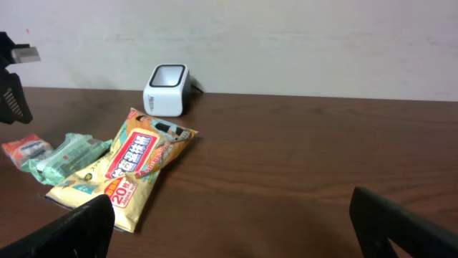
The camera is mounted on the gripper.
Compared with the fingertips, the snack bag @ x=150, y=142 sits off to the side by 11 centimeters left.
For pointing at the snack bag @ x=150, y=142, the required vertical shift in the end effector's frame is down.
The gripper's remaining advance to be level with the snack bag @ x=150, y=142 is 23 centimeters.
